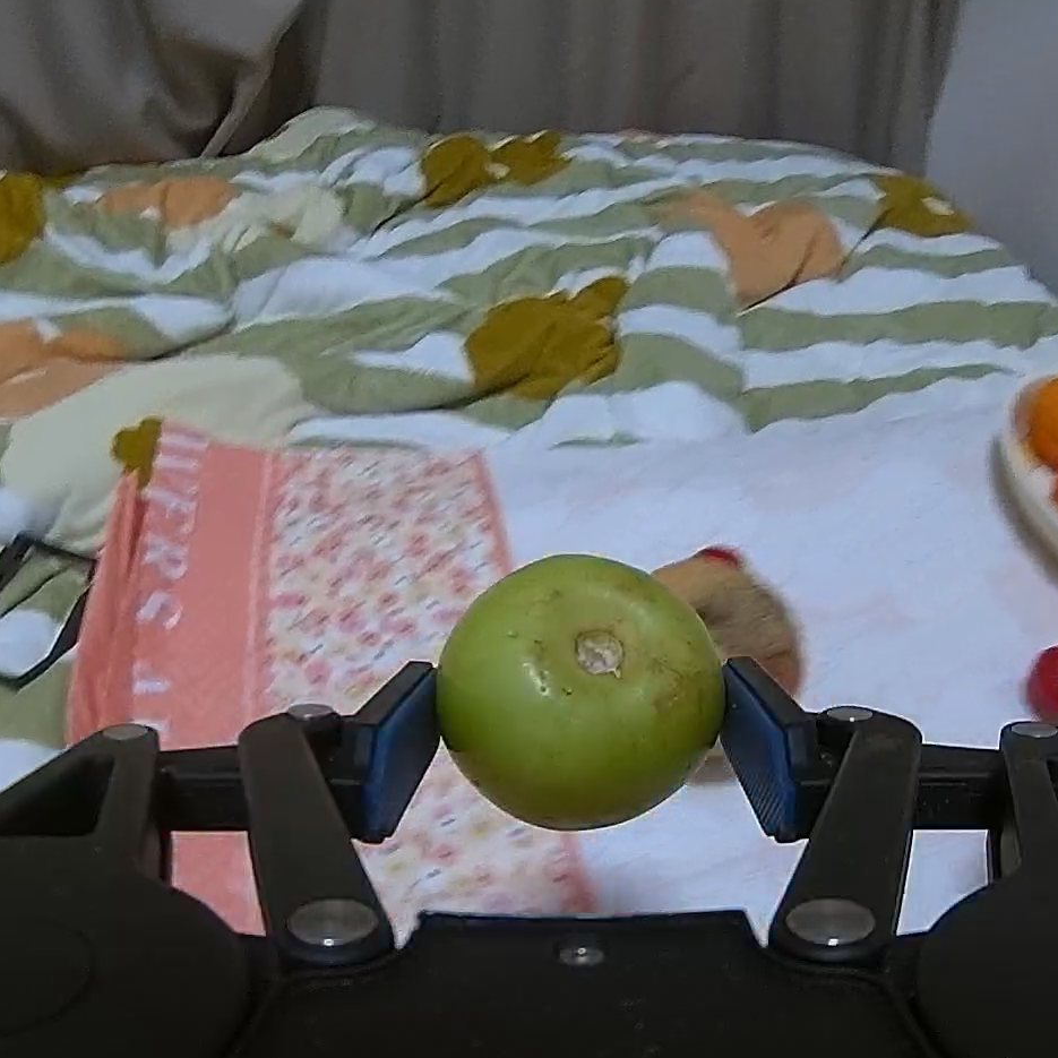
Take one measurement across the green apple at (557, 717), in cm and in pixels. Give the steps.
True size ~ 4.8 cm
Edge pixels: (490, 802), (664, 585)
Size in pixels = sqrt((664 - 490)**2 + (802 - 585)**2) = 278 px
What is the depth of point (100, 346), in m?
0.749
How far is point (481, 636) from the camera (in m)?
0.139
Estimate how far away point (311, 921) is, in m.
0.062
